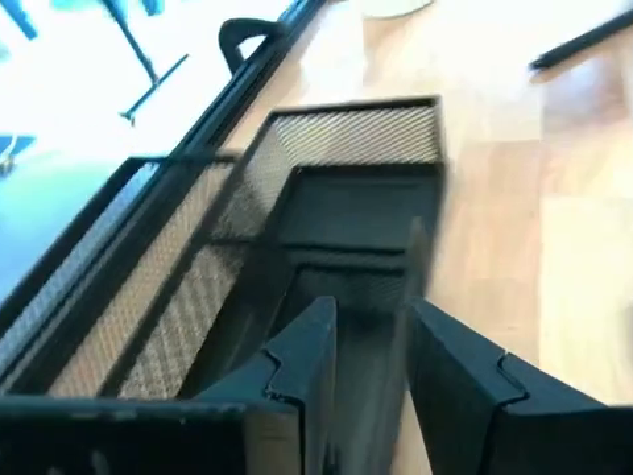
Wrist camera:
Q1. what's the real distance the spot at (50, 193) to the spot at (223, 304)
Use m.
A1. ~2.328 m

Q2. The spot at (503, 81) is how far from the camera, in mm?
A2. ~308 mm

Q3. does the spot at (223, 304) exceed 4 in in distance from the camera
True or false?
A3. True

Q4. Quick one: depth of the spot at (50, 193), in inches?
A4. ~85.2 in

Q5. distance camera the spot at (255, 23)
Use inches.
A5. ~17.2 in

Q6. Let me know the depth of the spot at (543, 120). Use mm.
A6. ~267 mm

